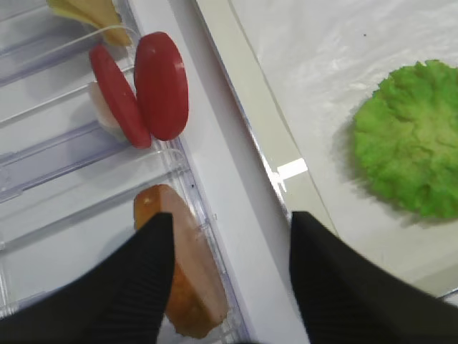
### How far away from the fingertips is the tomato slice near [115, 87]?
roughly 16.2 cm

